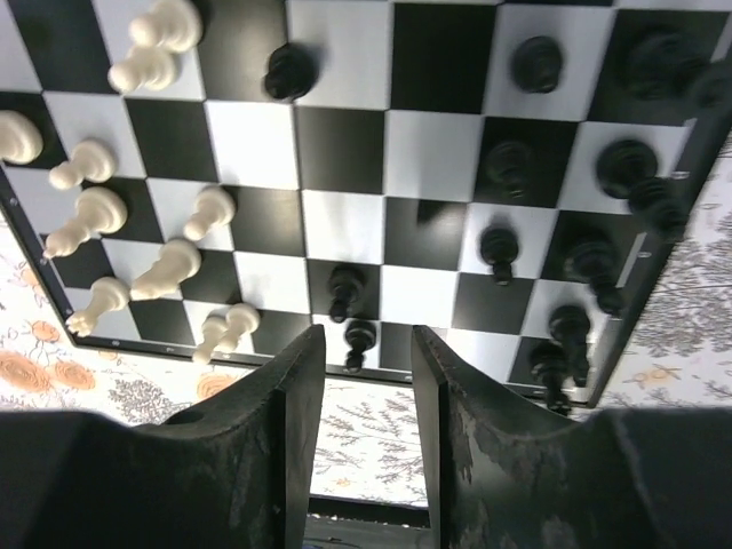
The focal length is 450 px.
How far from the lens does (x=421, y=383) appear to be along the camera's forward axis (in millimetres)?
124

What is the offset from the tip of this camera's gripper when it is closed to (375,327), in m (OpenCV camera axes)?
(0.004, 0.003, 0.060)

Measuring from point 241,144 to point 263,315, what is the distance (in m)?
0.083

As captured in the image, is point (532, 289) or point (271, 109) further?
point (532, 289)

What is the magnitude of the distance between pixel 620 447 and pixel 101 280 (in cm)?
23.2

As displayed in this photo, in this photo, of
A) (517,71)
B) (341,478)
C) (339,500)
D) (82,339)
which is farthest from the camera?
(339,500)

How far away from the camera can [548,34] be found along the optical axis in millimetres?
131

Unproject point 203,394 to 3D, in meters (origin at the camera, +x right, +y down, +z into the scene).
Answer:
(-0.108, 0.074, 0.287)

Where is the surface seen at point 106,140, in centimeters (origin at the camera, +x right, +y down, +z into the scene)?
(-10.2, -5.4, 17.1)

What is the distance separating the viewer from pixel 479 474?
6.0cm

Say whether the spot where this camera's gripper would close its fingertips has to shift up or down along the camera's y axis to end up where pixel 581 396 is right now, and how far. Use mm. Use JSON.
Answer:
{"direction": "down", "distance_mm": 38}

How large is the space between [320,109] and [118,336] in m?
0.172

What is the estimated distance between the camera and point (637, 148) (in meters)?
0.141

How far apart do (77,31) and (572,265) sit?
19.1 cm

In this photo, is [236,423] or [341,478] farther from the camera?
[341,478]

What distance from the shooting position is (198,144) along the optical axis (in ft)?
0.547

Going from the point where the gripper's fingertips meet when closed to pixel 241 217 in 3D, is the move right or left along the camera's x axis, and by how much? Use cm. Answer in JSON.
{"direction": "left", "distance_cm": 5.1}

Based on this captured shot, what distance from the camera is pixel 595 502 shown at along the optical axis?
3.6cm

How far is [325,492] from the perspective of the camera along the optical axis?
33.9 cm

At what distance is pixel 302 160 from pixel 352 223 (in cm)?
3.1

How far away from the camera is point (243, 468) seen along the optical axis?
60mm

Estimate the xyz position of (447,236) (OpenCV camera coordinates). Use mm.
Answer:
(30, -17, 175)

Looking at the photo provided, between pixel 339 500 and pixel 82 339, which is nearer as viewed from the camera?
pixel 82 339

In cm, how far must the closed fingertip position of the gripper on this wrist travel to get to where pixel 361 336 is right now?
5.6

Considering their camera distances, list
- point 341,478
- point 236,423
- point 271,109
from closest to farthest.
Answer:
point 236,423
point 271,109
point 341,478

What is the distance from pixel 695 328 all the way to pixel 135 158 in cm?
25.4

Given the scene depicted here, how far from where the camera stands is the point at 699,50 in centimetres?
12.8
